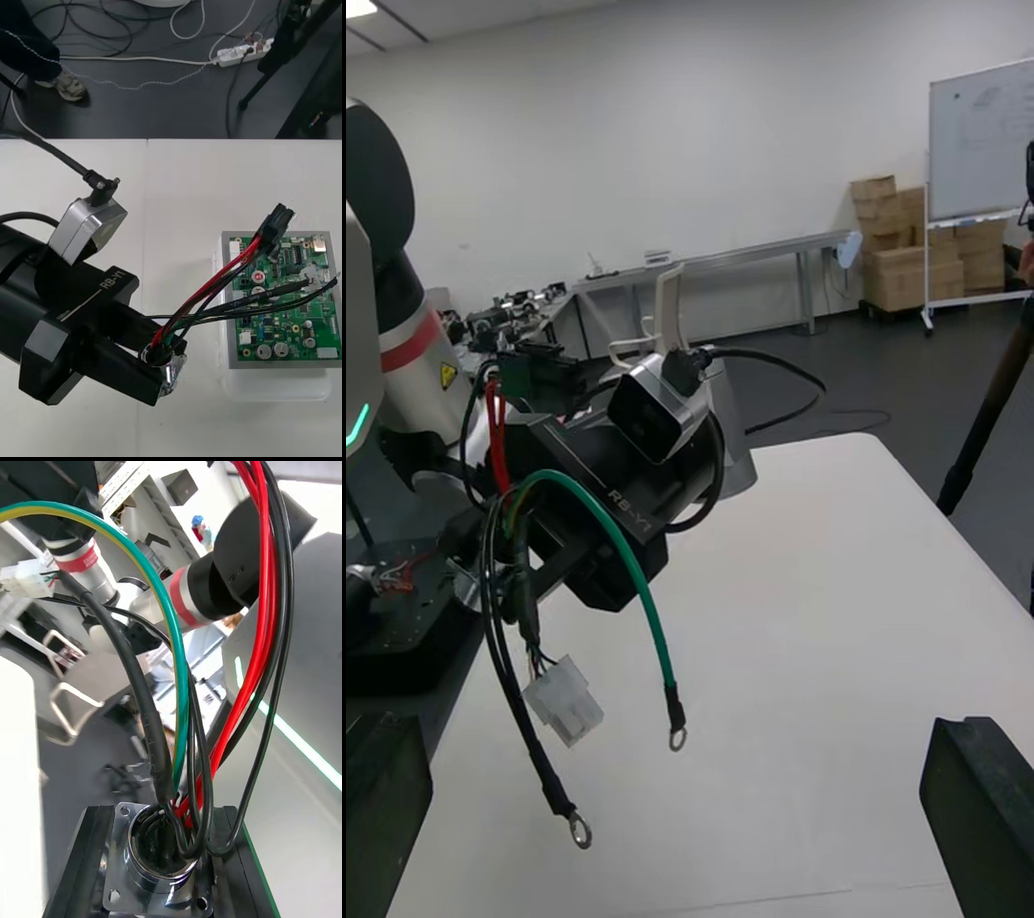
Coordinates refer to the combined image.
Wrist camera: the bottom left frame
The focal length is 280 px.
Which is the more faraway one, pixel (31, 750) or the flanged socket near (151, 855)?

Looks like pixel (31, 750).

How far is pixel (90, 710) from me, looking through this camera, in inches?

Pixel (90, 710) sits about 52.3 inches away.

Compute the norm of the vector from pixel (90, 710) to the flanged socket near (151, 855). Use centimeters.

They're about 129.4 centimeters apart.

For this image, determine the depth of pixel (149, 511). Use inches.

102.1 inches from the camera.

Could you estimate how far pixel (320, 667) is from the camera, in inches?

Pixel (320, 667) sits about 6.0 inches away.

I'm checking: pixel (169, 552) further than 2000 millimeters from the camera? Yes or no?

Yes.

